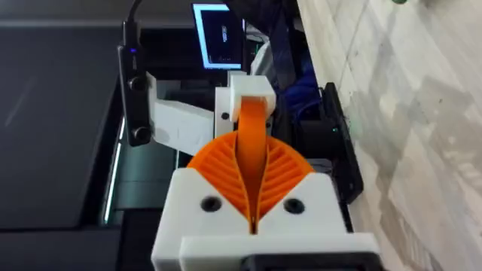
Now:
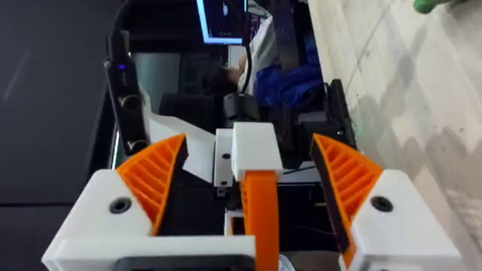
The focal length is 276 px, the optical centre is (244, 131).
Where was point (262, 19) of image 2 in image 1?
[259, 45]
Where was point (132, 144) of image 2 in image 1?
[135, 131]
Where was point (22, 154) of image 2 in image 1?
[19, 178]
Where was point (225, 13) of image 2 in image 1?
[224, 40]
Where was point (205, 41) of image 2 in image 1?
[206, 66]
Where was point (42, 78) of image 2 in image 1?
[45, 103]
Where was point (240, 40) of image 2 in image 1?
[239, 65]
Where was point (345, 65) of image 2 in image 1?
[337, 68]
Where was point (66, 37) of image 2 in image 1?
[71, 64]
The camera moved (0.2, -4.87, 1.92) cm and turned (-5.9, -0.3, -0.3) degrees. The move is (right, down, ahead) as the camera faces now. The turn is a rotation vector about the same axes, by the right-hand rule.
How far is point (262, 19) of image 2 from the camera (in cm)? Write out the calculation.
Match in image 1: (259, 45)
Lens distortion: small
With the camera's turn undone = (259, 45) rotated by (5.9, 0.3, 0.3) degrees = (262, 13)
Disparity in y = 13 - 19 = -6 px, too small to triangulate
Depth by eye ≈ 174.2 cm
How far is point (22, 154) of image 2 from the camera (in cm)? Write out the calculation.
Match in image 1: (19, 178)
Lens distortion: small
With the camera's turn undone = (19, 178) rotated by (5.9, 0.3, 0.3) degrees = (24, 148)
Disparity in y = 148 - 154 = -6 px, too small to triangulate
Depth by eye ≈ 232.2 cm
